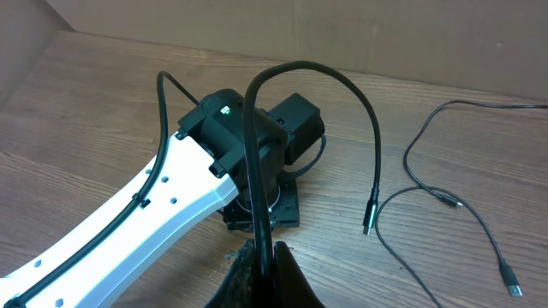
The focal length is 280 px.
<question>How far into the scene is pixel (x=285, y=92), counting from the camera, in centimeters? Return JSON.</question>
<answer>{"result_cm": 60.0}</answer>
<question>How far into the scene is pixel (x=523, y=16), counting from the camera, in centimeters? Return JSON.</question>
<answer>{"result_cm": 39.1}</answer>
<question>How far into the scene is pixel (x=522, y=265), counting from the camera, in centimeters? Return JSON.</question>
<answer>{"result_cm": 41.1}</answer>
